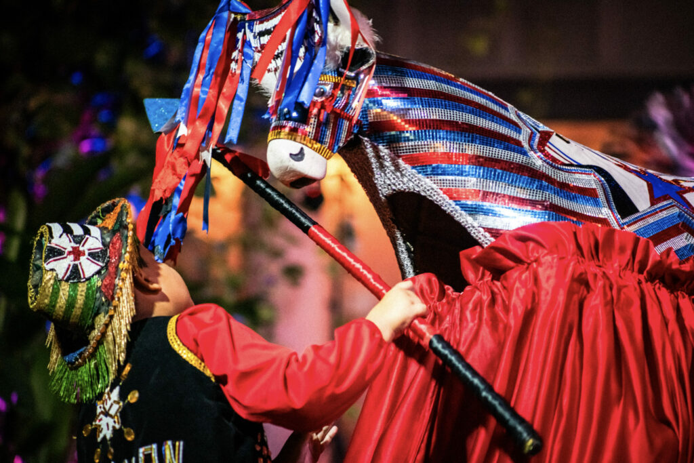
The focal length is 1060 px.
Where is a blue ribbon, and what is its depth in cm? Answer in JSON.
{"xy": [239, 95], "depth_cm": 175.4}
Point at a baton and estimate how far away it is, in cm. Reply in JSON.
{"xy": [379, 290], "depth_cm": 167.7}
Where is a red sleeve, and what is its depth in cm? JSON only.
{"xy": [282, 369], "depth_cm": 162.5}
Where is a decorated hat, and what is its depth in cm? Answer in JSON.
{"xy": [85, 297], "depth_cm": 171.0}
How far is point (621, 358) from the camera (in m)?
1.626
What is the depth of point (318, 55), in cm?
168.2
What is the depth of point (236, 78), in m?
1.765
